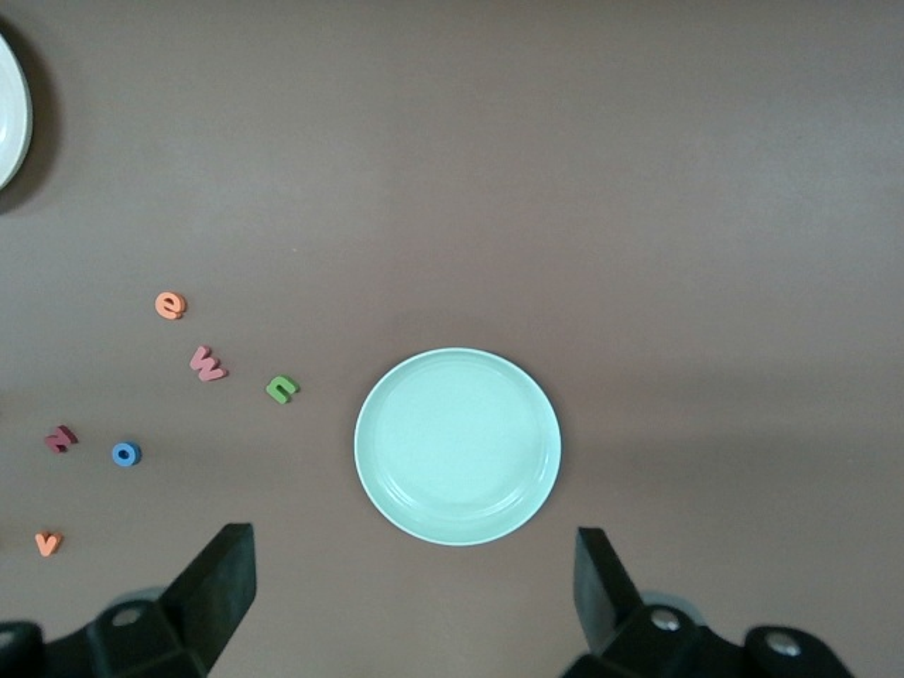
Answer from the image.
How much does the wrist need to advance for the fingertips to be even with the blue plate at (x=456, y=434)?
37.1 cm.
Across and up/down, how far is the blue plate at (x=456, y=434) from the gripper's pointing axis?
1.6 cm right; 7.6 cm down.
